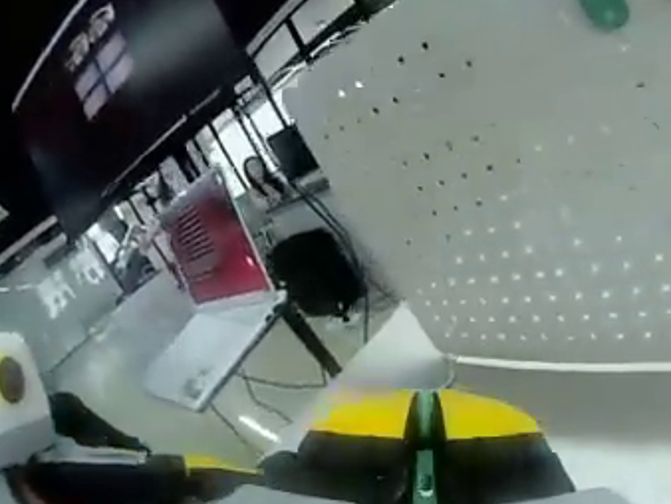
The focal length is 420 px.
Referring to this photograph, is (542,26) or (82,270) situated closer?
(542,26)

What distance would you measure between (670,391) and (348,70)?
39.9 cm

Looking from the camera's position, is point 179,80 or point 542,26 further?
point 179,80

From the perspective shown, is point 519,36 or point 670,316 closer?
point 519,36

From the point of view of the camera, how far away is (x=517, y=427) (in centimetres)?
8.4

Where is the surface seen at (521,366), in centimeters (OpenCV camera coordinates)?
(19.7, 13.2, 42.0)

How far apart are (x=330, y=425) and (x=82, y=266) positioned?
609.2cm

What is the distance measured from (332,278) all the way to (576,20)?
2.634 m

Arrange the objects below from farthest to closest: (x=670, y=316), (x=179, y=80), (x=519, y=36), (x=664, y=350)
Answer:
(x=179, y=80), (x=664, y=350), (x=670, y=316), (x=519, y=36)

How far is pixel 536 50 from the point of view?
0.213 meters

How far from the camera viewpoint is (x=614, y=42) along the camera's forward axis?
175 millimetres

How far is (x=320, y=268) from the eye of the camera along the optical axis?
109.24 inches

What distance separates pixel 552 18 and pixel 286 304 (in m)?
0.611

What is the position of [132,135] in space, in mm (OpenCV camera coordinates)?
(-359, -183, 646)

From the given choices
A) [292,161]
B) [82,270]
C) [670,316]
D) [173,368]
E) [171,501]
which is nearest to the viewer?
[171,501]

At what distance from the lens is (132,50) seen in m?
0.578

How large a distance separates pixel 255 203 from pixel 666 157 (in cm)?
382.4

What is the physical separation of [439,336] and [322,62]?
0.335 metres

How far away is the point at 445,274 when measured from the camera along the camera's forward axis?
0.407 m

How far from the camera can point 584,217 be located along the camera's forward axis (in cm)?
26.1

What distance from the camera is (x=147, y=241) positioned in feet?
15.018

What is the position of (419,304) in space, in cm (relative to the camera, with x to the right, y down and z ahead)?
(9.5, 6.1, 47.3)

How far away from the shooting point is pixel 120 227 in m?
5.138
